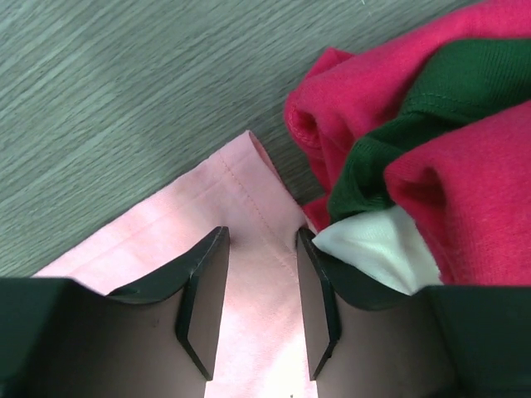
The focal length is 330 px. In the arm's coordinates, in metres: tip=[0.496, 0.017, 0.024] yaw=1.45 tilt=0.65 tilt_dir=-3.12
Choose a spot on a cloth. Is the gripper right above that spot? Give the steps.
Cloth: at (235, 190)
Going straight down, the gripper lands at: (262, 233)
Gap right in the image ≈ -0.013 m
Gap up in the image ≈ 0.021 m
Image right, in the arm's axes = (cos(yaw), sin(yaw)) = (cos(1.45), sin(1.45)) = (0.121, 0.993)
Image up, in the arm's axes = (-sin(yaw), cos(yaw)) = (-0.993, 0.121)
Move = gap right · image right + gap up · image up = -0.013 · (0.121, 0.993) + 0.021 · (-0.993, 0.121) = (-0.022, -0.010) m
Target = tip + move = (0.496, 0.017) + (-0.022, -0.010) = (0.474, 0.007) m
Distance to move = √((-0.022)² + (-0.010)²) = 0.024 m
Lined up (within 0.02 m)? 0.024 ≥ 0.02, so no
